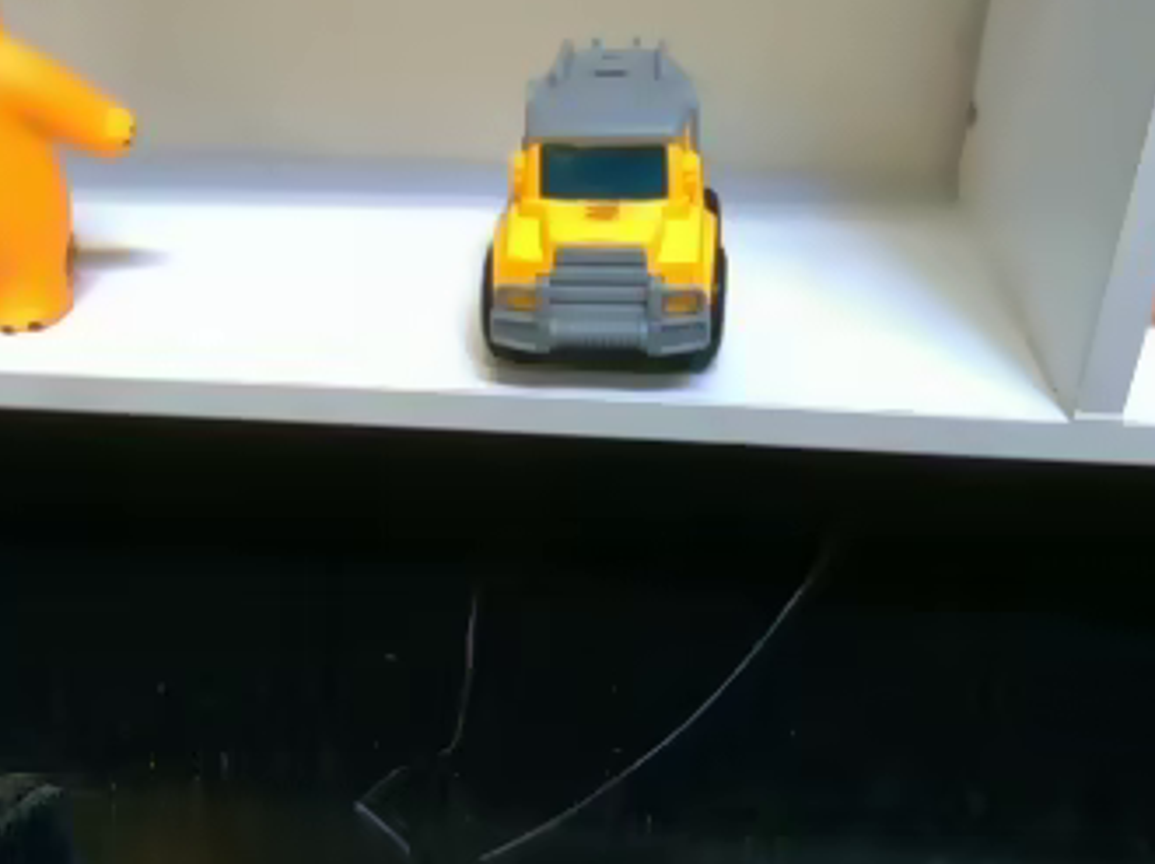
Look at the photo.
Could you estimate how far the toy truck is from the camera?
274mm
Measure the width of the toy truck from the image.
52mm
